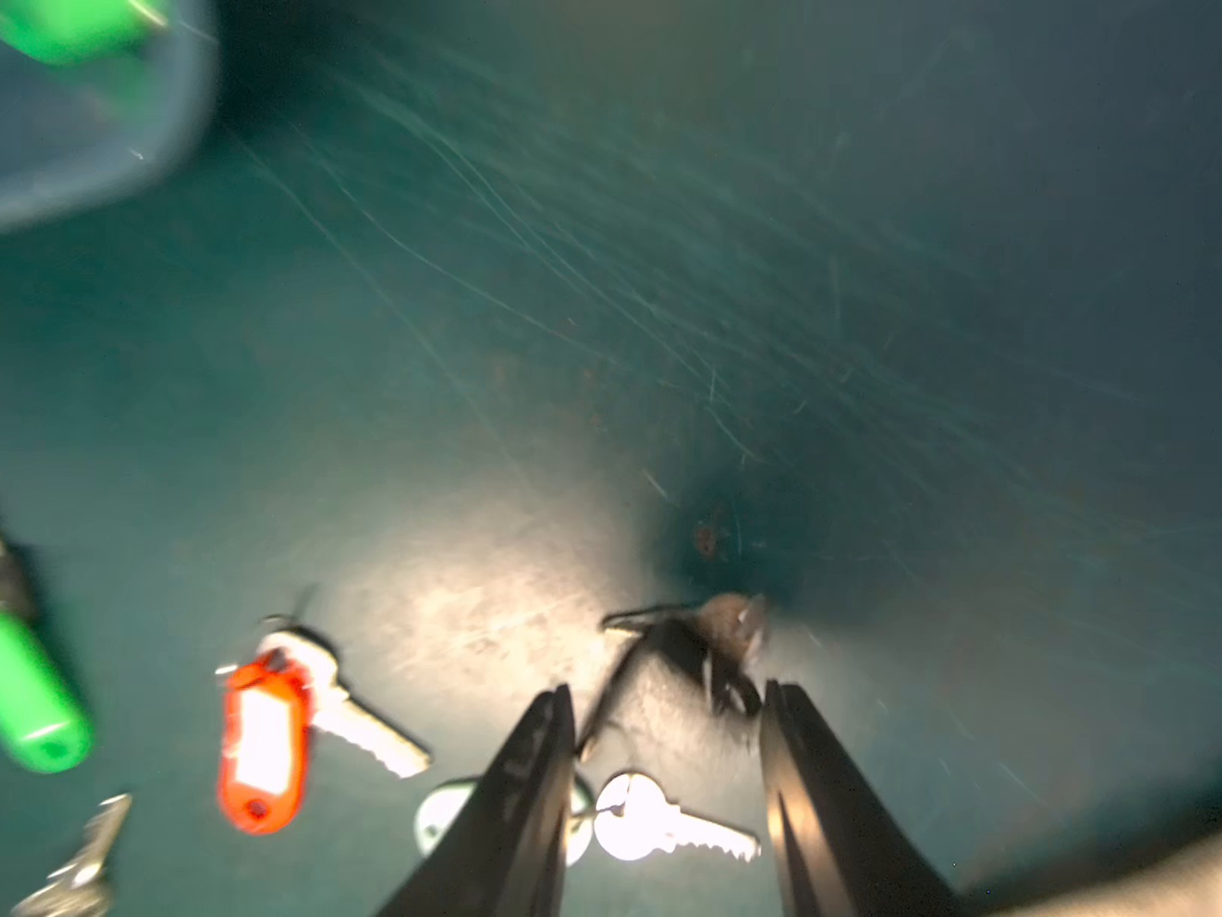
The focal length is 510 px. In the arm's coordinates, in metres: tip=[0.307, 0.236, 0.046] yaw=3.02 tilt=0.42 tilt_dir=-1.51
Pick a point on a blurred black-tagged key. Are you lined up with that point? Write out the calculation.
Blurred black-tagged key: pixel (705, 648)
Spot straight below the gripper: (683, 663)
Gap right in the picture: about 0.006 m
Gap up in the picture: about 0.003 m
Picture right, in the arm's axes = (cos(yaw), sin(yaw)) = (cos(3.02), sin(3.02)) = (-0.993, 0.121)
Picture up, in the arm's axes = (-sin(yaw), cos(yaw)) = (-0.121, -0.993)
Move = gap right * picture right + gap up * picture up = 0.006 * (-0.993, 0.121) + 0.003 * (-0.121, -0.993) = (-0.006, -0.002) m
New position = tip + move = (0.307, 0.236) + (-0.006, -0.002) = (0.301, 0.234) m
Distance to move = sqrt((-0.006)^2 + (-0.002)^2) = 0.006 m
Lined up (within 0.02 m)? 0.006 < 0.02, so yes
